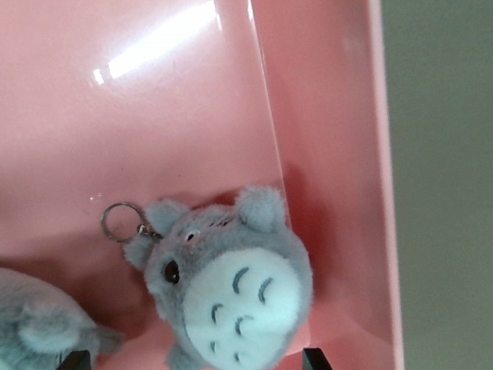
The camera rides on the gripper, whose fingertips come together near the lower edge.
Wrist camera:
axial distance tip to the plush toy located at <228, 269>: 7 millimetres
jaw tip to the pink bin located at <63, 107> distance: 144 millimetres
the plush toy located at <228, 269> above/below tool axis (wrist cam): 38 millimetres up
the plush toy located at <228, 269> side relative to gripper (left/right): right
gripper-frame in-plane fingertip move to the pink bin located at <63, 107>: 72 millimetres left, then 117 millimetres up
